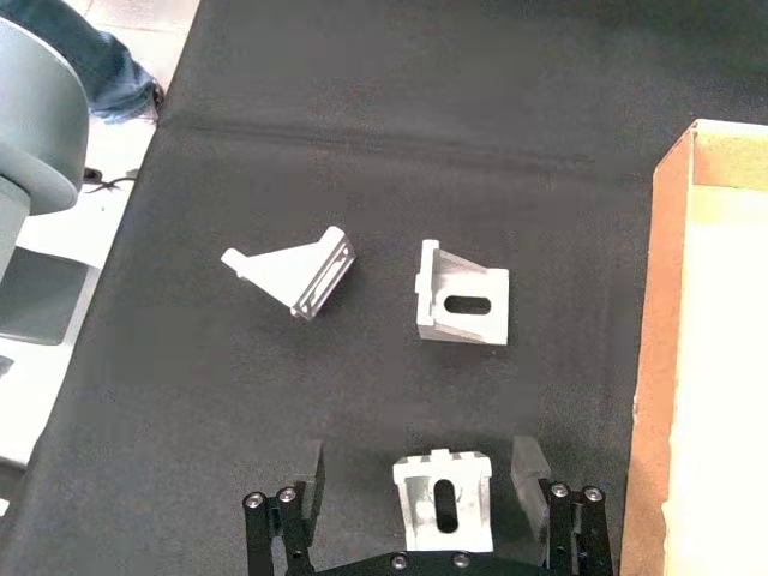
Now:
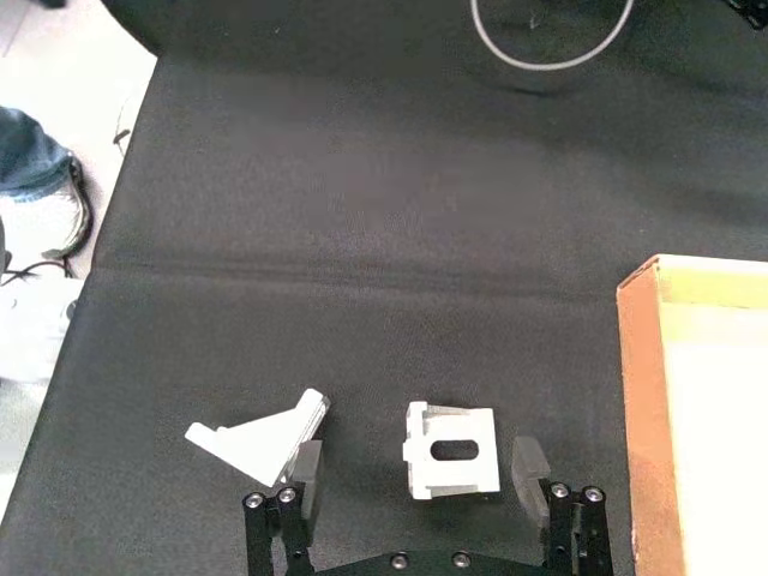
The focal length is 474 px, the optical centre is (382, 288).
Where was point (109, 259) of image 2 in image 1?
[171, 122]
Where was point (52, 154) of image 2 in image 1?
[138, 78]
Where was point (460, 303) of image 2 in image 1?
[489, 174]
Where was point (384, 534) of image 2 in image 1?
[394, 373]
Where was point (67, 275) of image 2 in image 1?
hidden
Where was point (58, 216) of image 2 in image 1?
[140, 135]
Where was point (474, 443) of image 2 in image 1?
[487, 300]
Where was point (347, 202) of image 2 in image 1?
[389, 76]
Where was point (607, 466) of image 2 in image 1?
[619, 335]
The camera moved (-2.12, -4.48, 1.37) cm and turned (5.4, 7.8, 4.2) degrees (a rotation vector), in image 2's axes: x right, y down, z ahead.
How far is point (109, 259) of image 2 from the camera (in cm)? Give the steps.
Same point in image 1: (171, 122)
Lens distortion: small
Without the rotation = (171, 122) rotated by (-5.4, -7.8, -4.2) degrees = (85, 179)
Disparity in y = 179 - 259 = -80 px
Pixels from centre = 179 - 288 = -109 px
Depth = (focal length · move down - pixels from centre · move ahead) / disparity = (474 · (-4.48) - (-109) · 1.37) / (-80) = (-2123.52 - (-149.33)) / (-80) = -1974.19 / (-80) = 24.7 cm
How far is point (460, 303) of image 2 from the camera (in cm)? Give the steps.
Same point in image 1: (489, 174)
Lens distortion: small
Without the rotation = (489, 174) rotated by (-5.4, -7.8, -4.2) degrees = (415, 217)
Disparity in y = 217 - 303 = -86 px
Pixels from centre = 217 - 288 = -71 px
Depth = (focal length · move down - pixels from centre · move ahead) / disparity = (474 · (-4.48) - (-71) · 1.37) / (-86) = (-2123.52 - (-97.27)) / (-86) = -2026.25 / (-86) = 23.6 cm
